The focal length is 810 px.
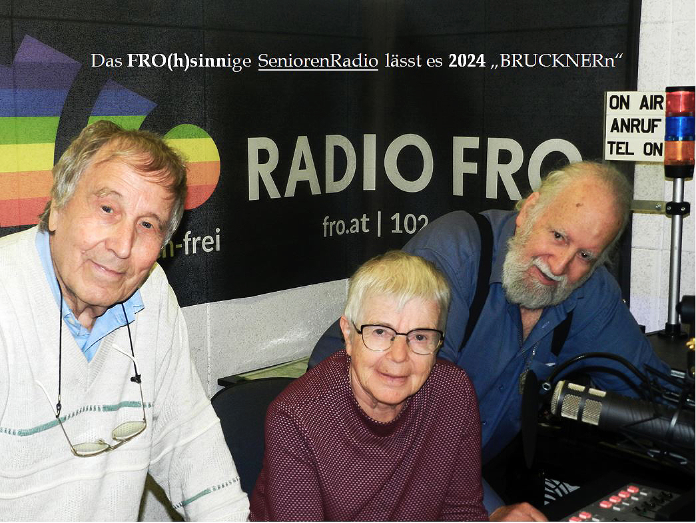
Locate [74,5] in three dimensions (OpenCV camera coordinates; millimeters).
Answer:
(-1044, -976, 3086)

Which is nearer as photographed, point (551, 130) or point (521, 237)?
point (521, 237)

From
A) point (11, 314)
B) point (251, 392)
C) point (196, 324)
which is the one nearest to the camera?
point (11, 314)

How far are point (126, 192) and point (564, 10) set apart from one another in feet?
8.84

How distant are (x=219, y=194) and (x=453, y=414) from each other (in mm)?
2062

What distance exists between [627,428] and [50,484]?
1080 millimetres

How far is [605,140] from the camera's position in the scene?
335cm

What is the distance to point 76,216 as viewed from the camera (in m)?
1.54

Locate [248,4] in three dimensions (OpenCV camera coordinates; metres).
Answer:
(-0.46, -1.18, 3.72)

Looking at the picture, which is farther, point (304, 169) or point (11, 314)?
point (304, 169)

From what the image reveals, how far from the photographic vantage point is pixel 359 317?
1849 mm

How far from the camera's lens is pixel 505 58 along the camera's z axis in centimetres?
384

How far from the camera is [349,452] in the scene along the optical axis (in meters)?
1.81

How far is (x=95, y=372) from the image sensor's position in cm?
163

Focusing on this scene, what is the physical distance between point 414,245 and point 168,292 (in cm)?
70

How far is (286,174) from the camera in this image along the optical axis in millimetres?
3975

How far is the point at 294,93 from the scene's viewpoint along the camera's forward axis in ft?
13.0

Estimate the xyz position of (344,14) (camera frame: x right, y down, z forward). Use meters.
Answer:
(-0.02, -1.26, 4.15)

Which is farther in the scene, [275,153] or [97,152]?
[275,153]

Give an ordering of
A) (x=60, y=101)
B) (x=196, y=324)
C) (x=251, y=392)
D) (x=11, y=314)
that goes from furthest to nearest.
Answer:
(x=196, y=324), (x=60, y=101), (x=251, y=392), (x=11, y=314)

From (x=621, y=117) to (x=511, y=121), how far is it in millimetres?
679

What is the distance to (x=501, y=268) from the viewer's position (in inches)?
84.0

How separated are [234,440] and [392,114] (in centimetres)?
264
